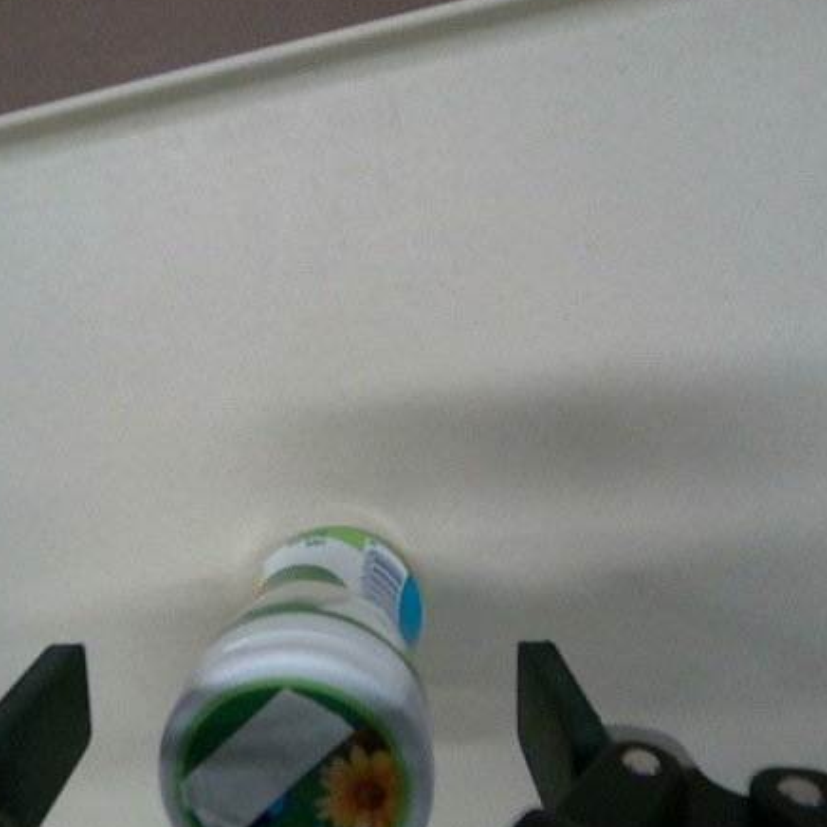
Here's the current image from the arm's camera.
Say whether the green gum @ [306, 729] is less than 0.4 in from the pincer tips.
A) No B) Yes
A

